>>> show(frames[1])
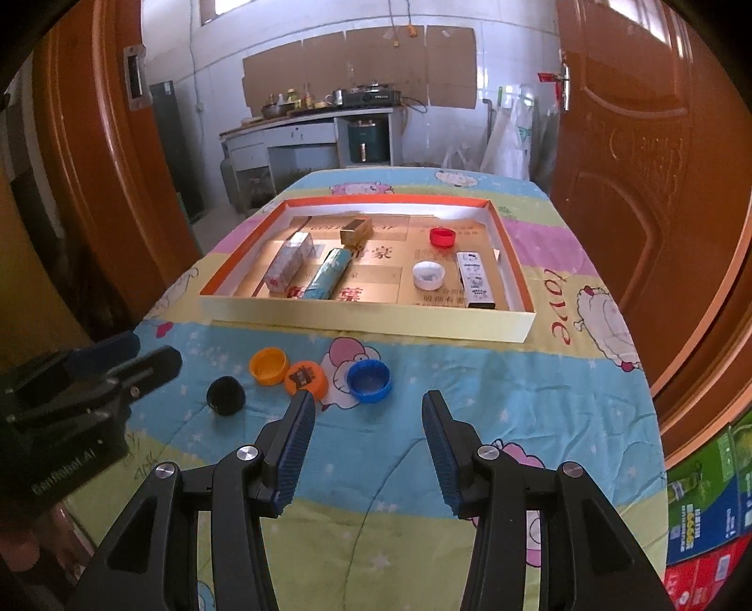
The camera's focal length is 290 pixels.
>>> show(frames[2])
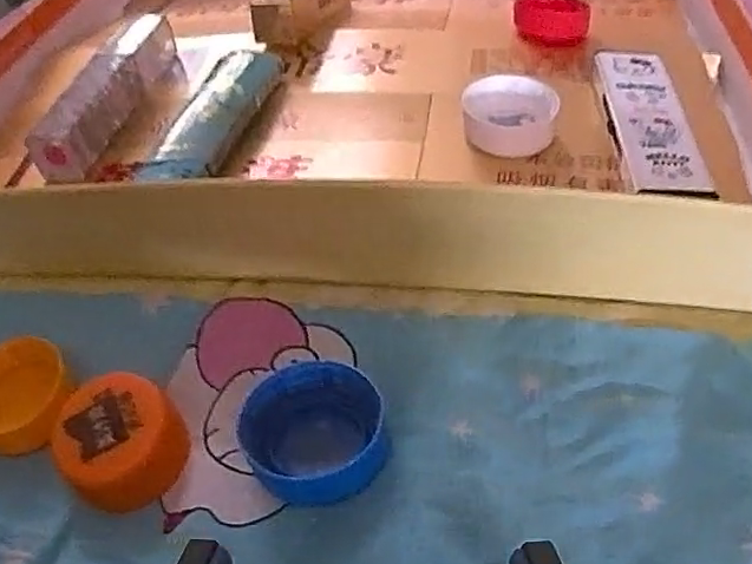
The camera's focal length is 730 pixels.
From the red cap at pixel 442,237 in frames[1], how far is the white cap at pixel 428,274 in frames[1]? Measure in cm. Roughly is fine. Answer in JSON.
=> {"result_cm": 7}
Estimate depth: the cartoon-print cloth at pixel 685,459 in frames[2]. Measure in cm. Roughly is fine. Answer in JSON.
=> {"result_cm": 15}
